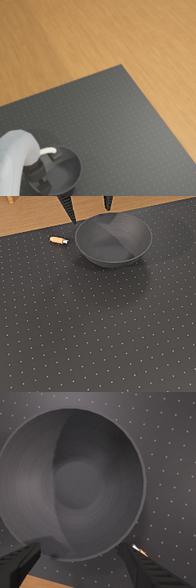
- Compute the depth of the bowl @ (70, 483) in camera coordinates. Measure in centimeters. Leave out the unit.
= 20.6
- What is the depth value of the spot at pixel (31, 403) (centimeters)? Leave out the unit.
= 21.4
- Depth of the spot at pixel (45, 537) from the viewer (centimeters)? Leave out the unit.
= 17.4
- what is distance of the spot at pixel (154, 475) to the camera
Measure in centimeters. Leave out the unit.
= 20.4
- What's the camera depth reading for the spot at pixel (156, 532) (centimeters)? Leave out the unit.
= 20.4
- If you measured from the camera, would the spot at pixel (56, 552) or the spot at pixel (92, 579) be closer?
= spot at pixel (56, 552)
